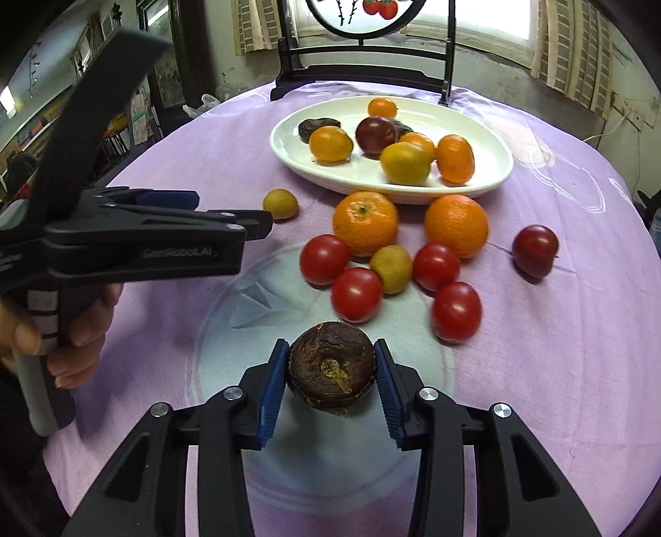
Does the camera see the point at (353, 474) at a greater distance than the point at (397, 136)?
No
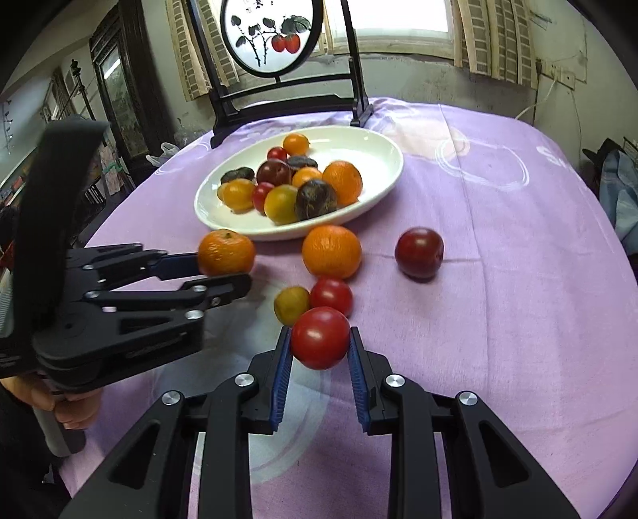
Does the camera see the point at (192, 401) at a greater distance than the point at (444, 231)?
No
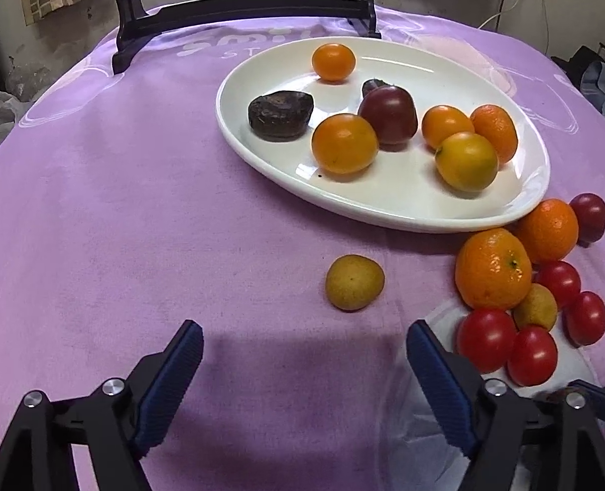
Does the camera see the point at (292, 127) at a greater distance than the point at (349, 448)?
Yes
